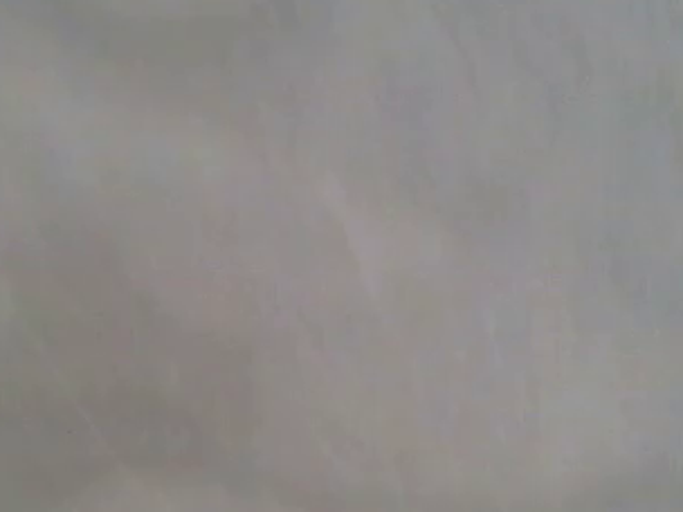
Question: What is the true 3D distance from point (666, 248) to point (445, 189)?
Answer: 6.6 cm.

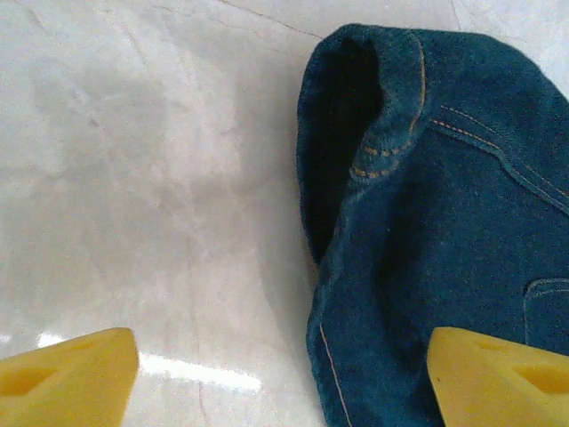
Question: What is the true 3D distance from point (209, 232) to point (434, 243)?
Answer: 8.8 cm.

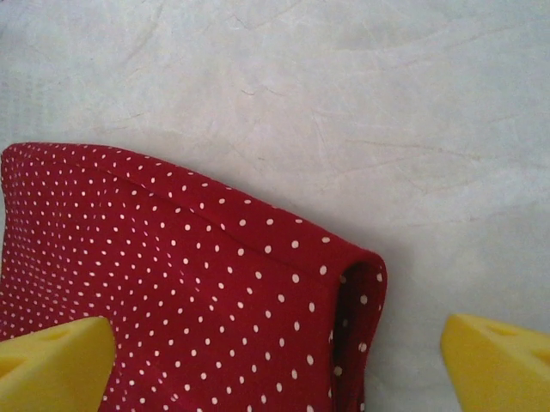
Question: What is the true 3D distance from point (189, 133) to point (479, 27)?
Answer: 16.3 cm.

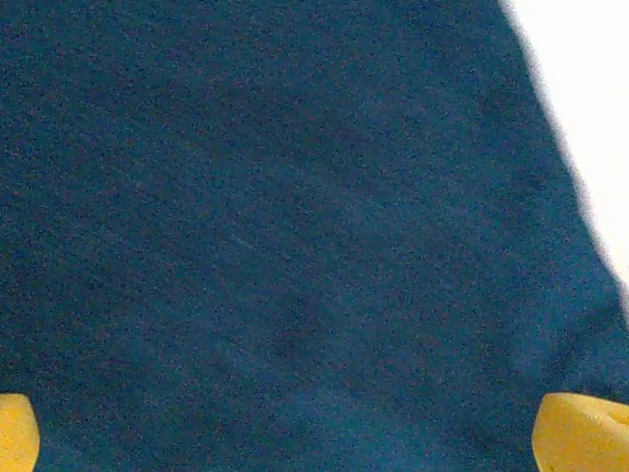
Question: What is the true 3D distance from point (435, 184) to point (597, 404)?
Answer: 14.4 cm.

